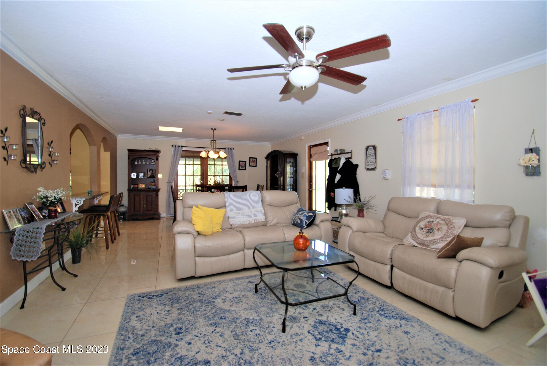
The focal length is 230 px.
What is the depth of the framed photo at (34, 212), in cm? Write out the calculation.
Edges: (28, 202), (39, 220)
True span ~ 23.0 cm
Apparent span = sqrt((39 - 28)**2 + (220 - 202)**2) = 21 px
Distance from the camera = focal length * true span / apparent span = 230 * 23.0 / 21 = 251.9 cm
